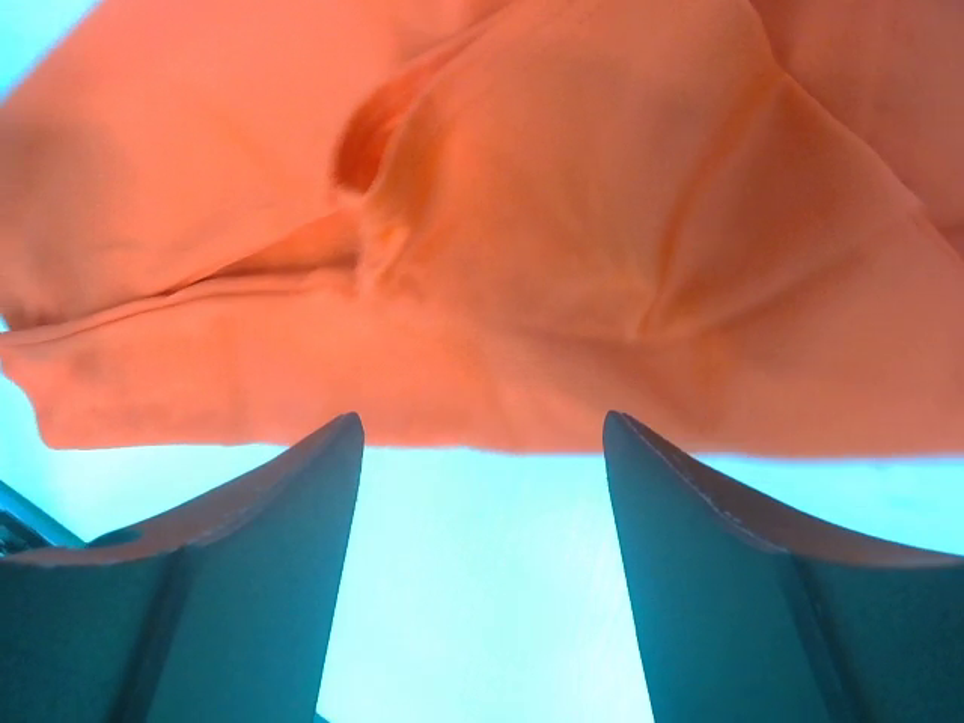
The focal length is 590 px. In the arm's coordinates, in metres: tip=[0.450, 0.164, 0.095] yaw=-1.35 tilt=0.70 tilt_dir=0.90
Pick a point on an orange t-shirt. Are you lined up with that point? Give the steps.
Orange t-shirt: at (490, 225)
Spot straight below the gripper: (580, 352)
Error right in the image ≈ -0.033 m
Error up in the image ≈ 0.043 m
Image right, in the arm's axes = (cos(yaw), sin(yaw)) = (cos(-1.35), sin(-1.35)) = (0.219, -0.976)
Image up, in the arm's axes = (-sin(yaw), cos(yaw)) = (0.976, 0.219)
Move = error right · image right + error up · image up = -0.033 · (0.219, -0.976) + 0.043 · (0.976, 0.219) = (0.035, 0.042) m
Goal = tip + move = (0.450, 0.164) + (0.035, 0.042) = (0.485, 0.206) m
Length of the move = √(0.035² + 0.042²) = 0.055 m
Lined up (within 0.02 m)? 0.055 ≥ 0.02, so no
